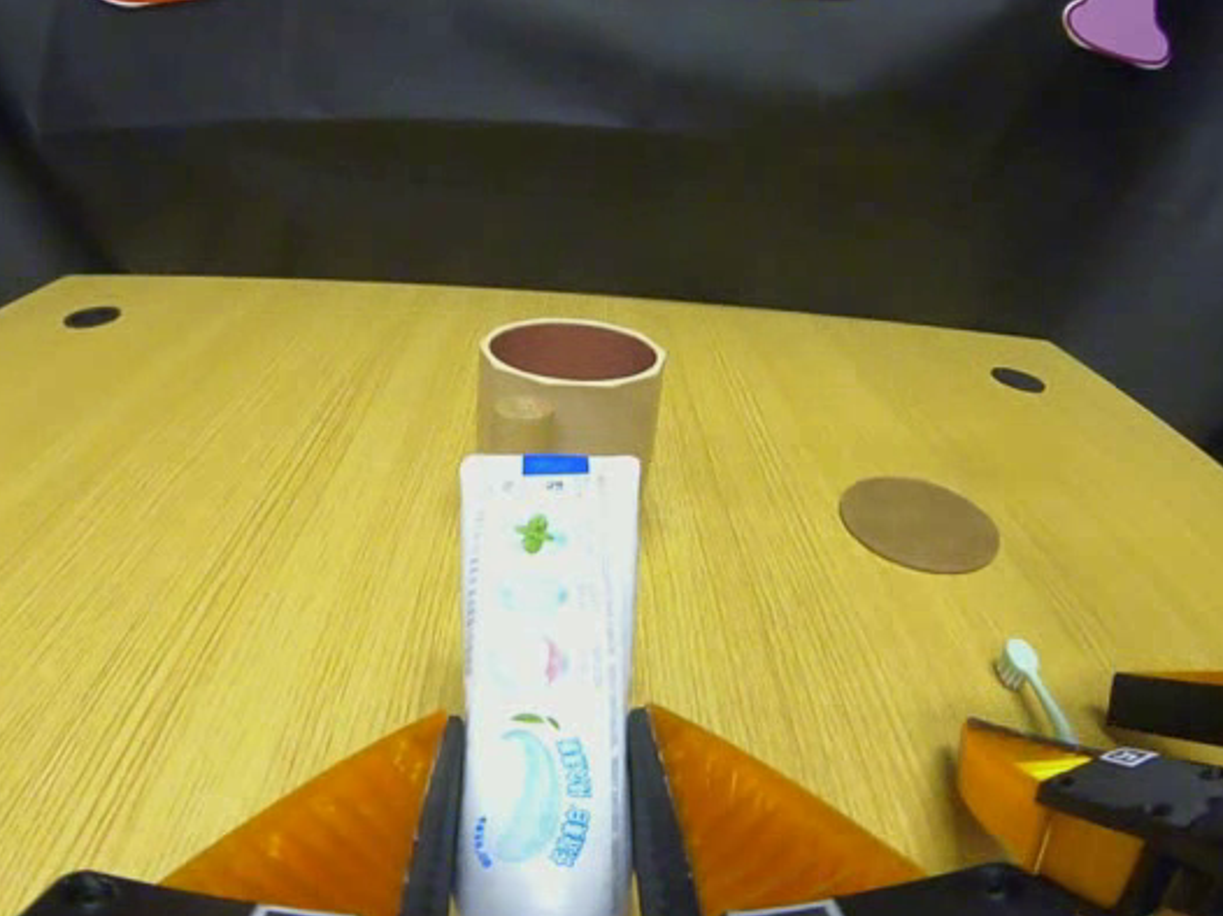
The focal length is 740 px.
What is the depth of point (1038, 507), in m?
0.36
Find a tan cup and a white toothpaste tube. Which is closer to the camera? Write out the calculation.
Tan cup: pixel (570, 389), depth ≈ 26.6 cm
White toothpaste tube: pixel (545, 663), depth ≈ 13.4 cm
Compare the depths: 13.4 < 26.6
Closer to the camera: white toothpaste tube
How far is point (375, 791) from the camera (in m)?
0.12
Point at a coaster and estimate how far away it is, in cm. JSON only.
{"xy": [919, 524], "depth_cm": 35.0}
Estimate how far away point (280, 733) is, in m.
0.21
